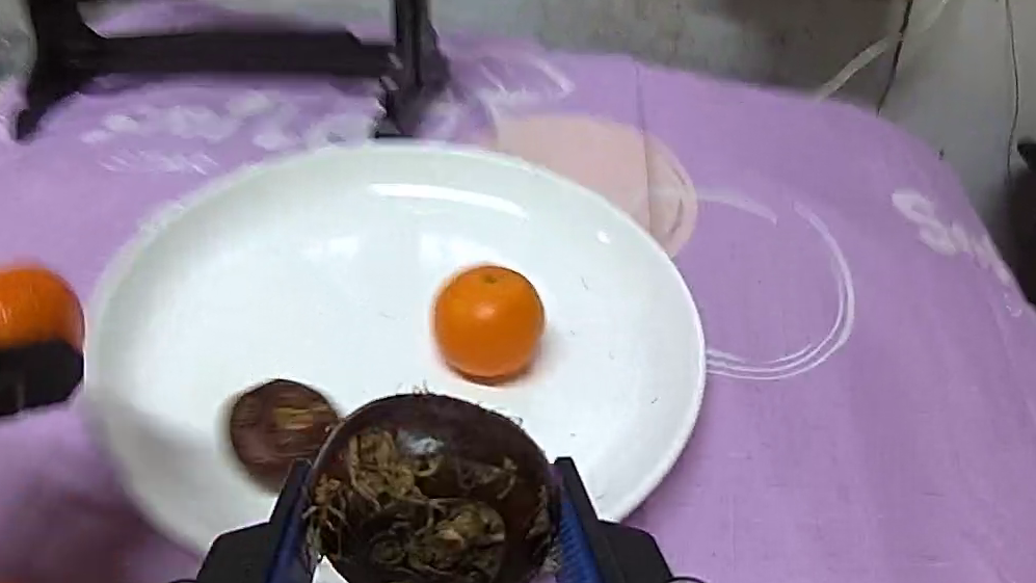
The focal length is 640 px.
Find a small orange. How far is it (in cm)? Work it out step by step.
Location: (488, 314)
Edges: (481, 380), (494, 266)
Span in the image = √((494 − 481)² + (380 − 266)²) = 115 px
Real span ≈ 4.5 cm
Depth = focal length × real span ÷ span in the image = 640 × 4.5 ÷ 115 = 25.0 cm
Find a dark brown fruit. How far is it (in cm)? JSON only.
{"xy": [431, 497], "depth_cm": 9.4}
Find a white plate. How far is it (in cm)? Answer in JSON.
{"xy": [310, 267], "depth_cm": 31.2}
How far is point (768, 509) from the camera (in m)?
0.209
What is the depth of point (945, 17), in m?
0.715
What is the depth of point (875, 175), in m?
0.376
